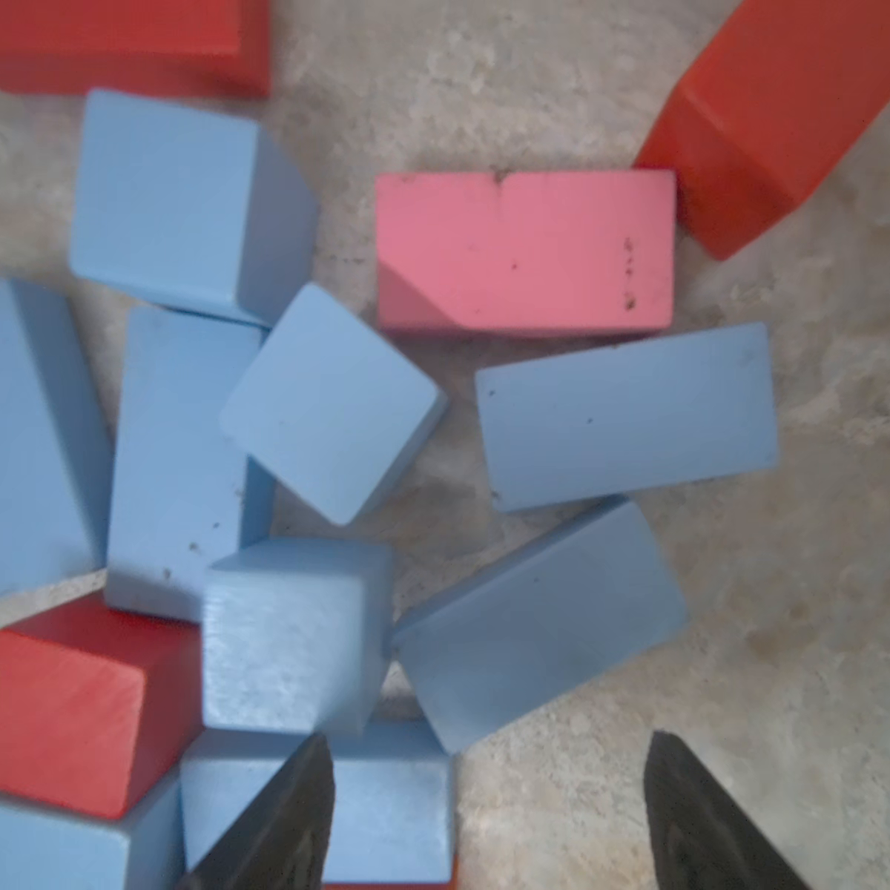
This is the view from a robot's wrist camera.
Question: Which side of the red block at [92, 715] would you tap to send it away from the middle of the picture, right or left?
Answer: Right.

Question: Which of the red block at [92, 715] or the orange block at [156, 47] survives longer if the picture is cropped upward from its bottom?
Answer: The orange block.

